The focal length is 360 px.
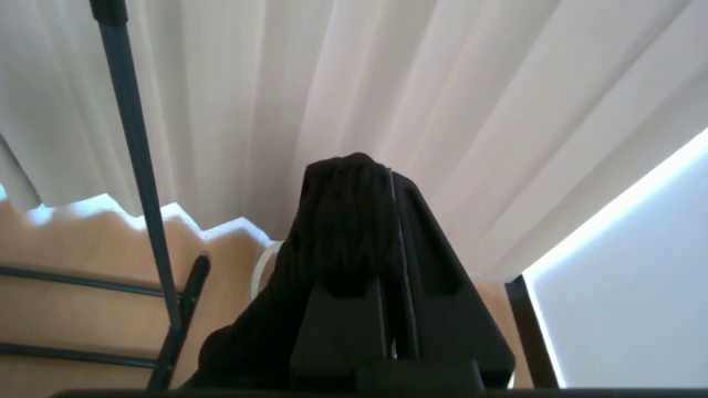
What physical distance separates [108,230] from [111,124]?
1.218 feet

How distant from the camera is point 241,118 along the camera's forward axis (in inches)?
31.79

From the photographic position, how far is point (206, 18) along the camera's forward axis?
0.600m

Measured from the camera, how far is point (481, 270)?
1.193 meters

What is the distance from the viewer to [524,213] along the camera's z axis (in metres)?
0.976

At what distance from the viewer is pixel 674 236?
0.766 meters

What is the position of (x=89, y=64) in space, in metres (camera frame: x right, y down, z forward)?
(-0.490, -0.251, 0.661)

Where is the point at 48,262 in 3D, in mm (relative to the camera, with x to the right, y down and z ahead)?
(-765, 158, 892)

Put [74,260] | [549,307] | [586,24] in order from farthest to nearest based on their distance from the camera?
[549,307] → [74,260] → [586,24]

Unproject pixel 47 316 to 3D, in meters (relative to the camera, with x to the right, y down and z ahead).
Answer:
(-0.701, 0.269, 0.814)

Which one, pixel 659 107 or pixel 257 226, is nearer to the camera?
pixel 659 107

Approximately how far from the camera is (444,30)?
0.611 meters

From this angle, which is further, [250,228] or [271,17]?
[250,228]

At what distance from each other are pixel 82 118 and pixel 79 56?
18.3cm

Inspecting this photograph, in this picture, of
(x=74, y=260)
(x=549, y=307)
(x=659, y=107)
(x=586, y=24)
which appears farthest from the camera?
(x=549, y=307)

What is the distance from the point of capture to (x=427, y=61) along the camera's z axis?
0.654 meters

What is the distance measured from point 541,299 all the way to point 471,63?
804 millimetres

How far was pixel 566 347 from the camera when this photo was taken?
38.47 inches

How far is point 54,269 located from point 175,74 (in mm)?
609

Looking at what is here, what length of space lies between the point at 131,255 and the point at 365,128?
0.718 metres

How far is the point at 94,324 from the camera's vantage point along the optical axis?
2.723ft

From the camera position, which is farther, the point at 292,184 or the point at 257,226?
the point at 257,226

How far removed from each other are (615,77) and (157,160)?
1.017 metres
